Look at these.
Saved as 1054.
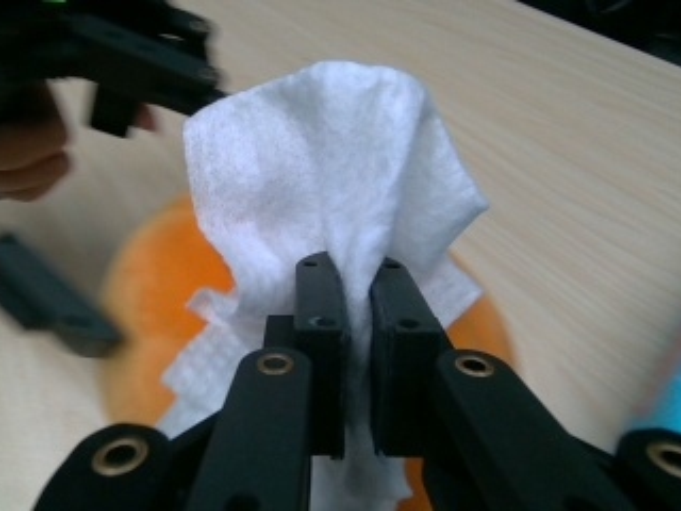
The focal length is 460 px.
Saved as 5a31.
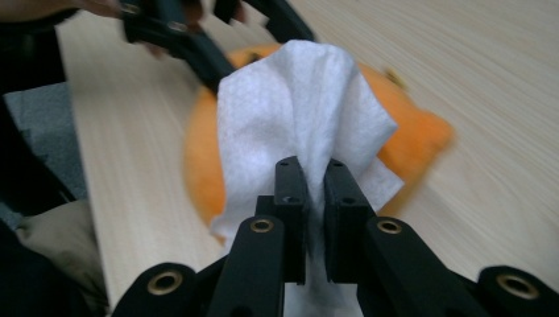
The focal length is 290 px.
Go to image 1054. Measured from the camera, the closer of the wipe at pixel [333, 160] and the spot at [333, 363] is the spot at [333, 363].
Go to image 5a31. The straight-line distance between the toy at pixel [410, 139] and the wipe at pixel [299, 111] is 4.9 cm.
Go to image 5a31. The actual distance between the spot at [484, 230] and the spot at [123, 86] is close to 32.8 cm.
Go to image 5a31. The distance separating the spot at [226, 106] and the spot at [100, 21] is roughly 37.0 cm.
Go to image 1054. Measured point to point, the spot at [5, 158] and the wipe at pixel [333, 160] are 13.7 cm apart.
